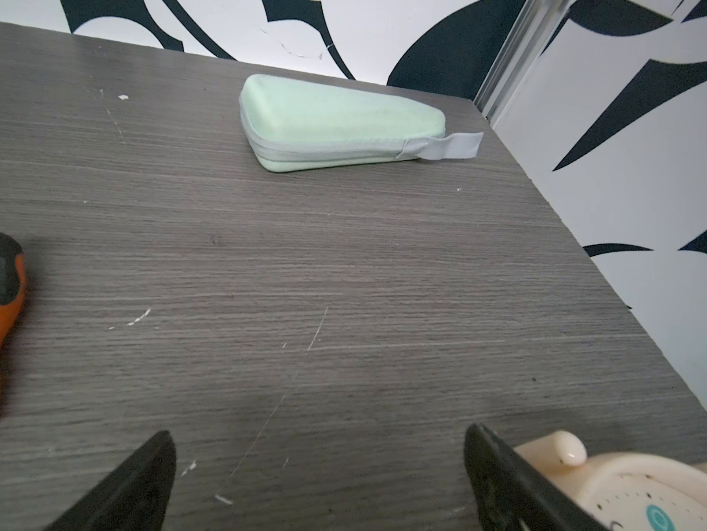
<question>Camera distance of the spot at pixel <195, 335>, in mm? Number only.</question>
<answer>144</answer>
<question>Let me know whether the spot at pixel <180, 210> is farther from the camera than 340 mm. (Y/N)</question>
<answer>N</answer>
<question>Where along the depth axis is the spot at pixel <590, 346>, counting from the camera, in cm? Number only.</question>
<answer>21.2</answer>
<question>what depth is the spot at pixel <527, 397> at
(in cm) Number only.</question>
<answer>17.5</answer>
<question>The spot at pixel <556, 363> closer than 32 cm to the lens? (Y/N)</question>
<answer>Y</answer>
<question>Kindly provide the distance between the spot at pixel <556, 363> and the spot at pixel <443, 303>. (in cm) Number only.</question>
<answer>7.4</answer>
